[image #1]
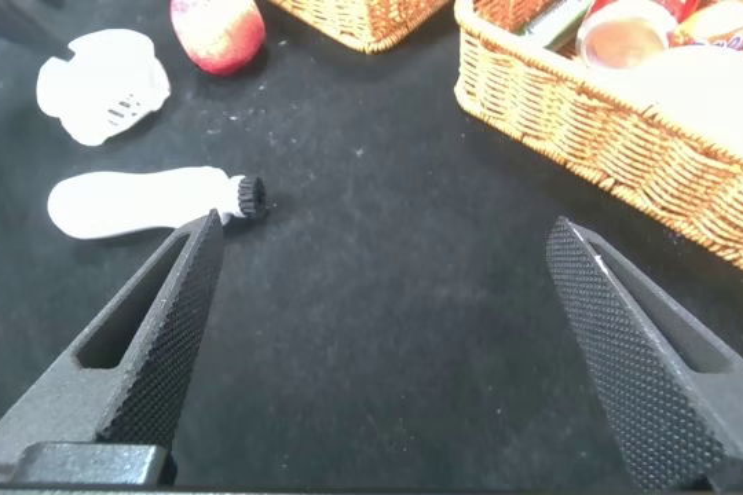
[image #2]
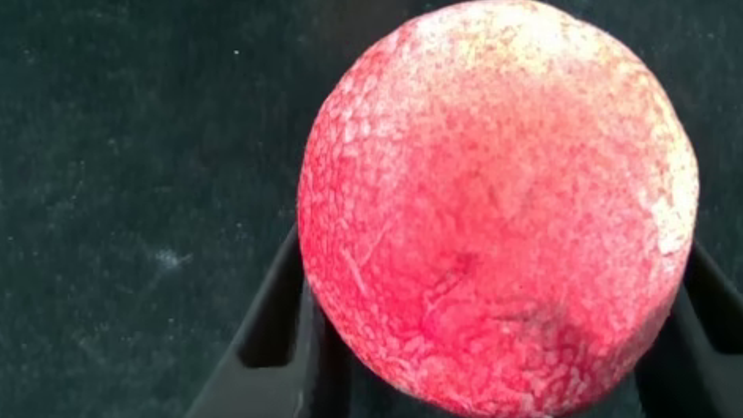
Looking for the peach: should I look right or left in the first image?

Left.

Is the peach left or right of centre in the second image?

Right.

